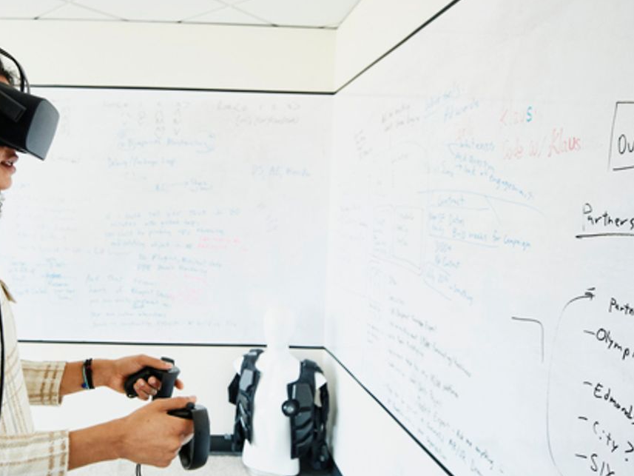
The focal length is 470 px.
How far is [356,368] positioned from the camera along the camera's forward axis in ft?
7.24

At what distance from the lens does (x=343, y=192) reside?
8.04 ft

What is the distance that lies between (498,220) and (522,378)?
1.23ft

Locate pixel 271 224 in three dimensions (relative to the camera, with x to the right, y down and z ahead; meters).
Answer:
(-0.28, -0.07, 2.65)

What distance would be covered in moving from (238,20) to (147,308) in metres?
1.64

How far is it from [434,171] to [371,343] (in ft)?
2.67

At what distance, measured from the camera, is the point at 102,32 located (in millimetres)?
2467

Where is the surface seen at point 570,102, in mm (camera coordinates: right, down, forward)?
(475, -259, 1041)

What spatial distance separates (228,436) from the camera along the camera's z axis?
2663 mm

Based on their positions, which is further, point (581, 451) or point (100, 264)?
point (100, 264)

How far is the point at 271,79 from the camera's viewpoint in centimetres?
263

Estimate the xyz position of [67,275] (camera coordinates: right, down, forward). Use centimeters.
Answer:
(-143, 21, 246)

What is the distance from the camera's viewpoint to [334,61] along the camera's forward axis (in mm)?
2697

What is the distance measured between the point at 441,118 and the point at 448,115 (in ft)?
0.14

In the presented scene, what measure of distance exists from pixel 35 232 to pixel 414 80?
82.3 inches

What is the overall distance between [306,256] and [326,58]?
1089mm

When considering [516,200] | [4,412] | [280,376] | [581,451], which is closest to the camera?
[4,412]

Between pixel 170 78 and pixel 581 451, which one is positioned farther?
pixel 170 78

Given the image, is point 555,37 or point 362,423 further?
point 362,423

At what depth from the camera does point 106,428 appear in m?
0.70

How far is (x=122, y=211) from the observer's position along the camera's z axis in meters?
2.50

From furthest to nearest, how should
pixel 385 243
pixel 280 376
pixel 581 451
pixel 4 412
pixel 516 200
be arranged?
pixel 280 376
pixel 385 243
pixel 516 200
pixel 581 451
pixel 4 412

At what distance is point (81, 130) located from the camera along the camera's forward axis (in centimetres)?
246
